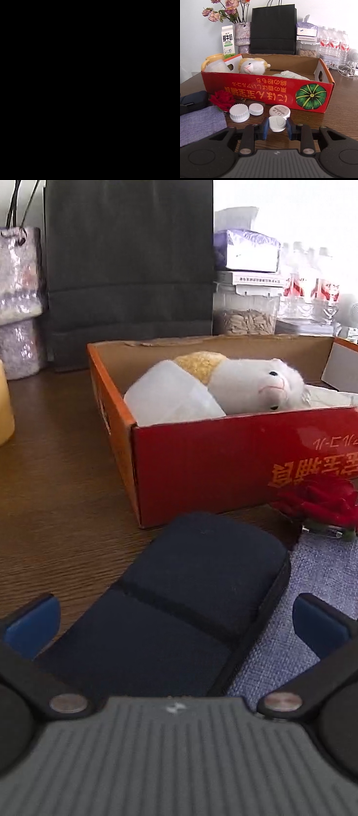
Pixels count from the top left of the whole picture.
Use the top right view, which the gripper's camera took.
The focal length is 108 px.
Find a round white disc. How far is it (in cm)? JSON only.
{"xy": [279, 110], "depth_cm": 20.5}
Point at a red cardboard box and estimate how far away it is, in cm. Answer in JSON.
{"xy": [262, 89], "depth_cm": 21.4}
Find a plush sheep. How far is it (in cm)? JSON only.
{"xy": [252, 66], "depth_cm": 26.5}
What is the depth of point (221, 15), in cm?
44.9
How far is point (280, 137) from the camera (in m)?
0.16
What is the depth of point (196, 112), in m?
0.19
